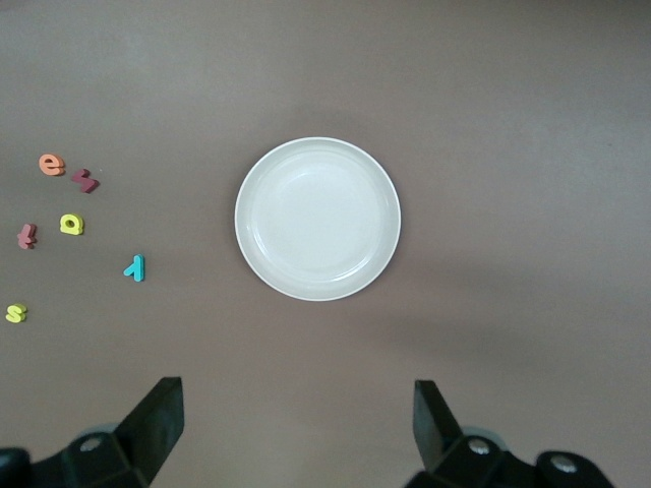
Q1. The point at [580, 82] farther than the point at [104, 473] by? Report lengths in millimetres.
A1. 355 mm

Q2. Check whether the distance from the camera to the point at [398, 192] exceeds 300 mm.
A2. Yes

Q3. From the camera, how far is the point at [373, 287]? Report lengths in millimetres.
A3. 511 mm

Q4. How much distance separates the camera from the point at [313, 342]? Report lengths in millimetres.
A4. 530 mm

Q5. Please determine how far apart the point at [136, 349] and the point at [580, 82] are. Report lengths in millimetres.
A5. 654 mm

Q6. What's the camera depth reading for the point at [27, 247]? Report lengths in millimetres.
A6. 506 mm

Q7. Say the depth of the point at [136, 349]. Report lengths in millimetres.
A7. 541 mm

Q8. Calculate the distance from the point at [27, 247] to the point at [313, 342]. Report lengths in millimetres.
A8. 393 mm

